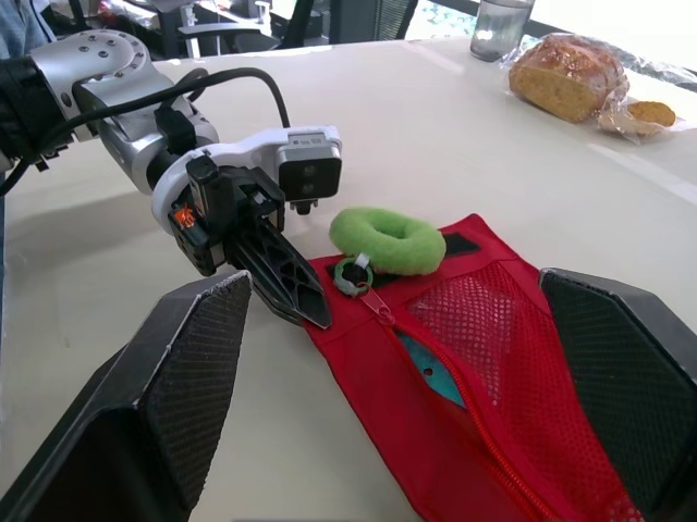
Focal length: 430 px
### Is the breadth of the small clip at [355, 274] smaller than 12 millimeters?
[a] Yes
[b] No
b

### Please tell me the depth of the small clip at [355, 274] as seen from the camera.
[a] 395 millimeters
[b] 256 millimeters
b

